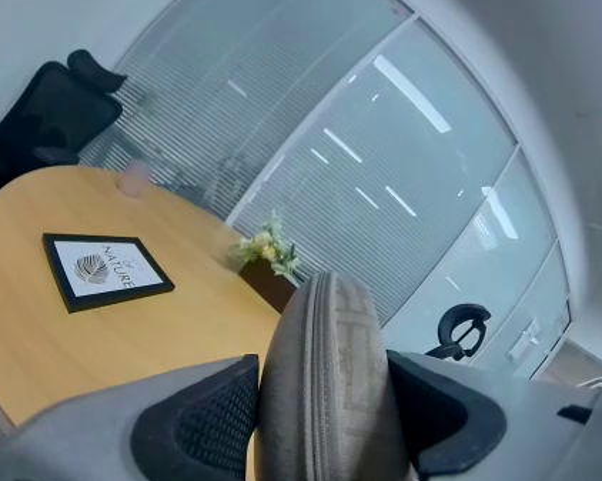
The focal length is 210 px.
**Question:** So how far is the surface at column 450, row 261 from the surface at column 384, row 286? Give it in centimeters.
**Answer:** ~46.1 centimeters

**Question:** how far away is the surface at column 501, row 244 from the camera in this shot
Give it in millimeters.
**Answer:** ~1175 millimeters

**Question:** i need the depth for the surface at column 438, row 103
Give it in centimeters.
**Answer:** ~96.3 centimeters

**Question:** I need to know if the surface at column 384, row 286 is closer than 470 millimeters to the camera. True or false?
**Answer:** false

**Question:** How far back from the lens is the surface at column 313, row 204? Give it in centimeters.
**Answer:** ~103.6 centimeters

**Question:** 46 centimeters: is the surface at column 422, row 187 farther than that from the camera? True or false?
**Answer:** true

